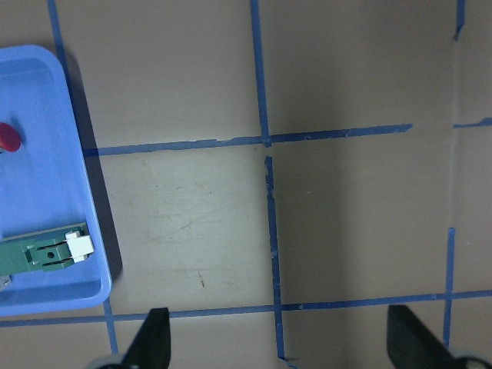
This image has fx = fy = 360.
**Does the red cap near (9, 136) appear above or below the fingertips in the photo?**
above

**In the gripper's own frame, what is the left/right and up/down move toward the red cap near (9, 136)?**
left 307 mm and up 86 mm

